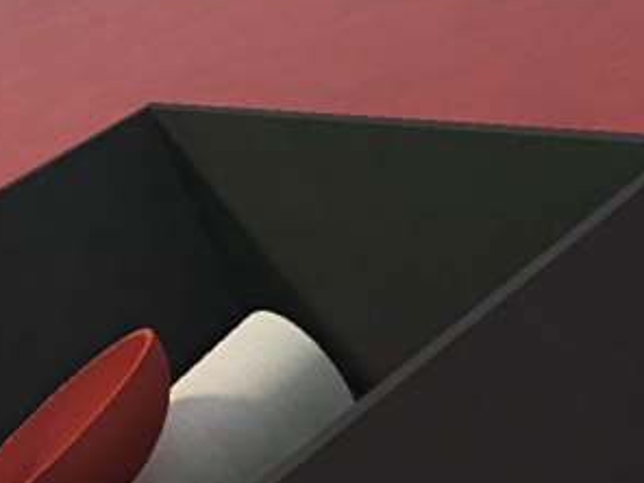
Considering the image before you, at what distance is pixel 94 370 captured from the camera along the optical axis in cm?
65.0

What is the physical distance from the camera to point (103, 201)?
760 millimetres

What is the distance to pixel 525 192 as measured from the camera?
553 mm

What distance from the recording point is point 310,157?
0.667 meters

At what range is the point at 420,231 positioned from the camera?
2.058ft

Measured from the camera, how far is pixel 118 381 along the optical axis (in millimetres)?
645

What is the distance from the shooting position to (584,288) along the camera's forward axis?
1.454 ft

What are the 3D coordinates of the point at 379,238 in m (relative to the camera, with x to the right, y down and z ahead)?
(0.027, -0.002, 0.657)

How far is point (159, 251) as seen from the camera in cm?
78.3

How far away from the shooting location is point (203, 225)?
31.26 inches

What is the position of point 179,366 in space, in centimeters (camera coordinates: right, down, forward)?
(-7.7, 6.8, 79.8)

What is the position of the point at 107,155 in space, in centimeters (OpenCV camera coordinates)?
(-11.1, -4.6, 75.9)
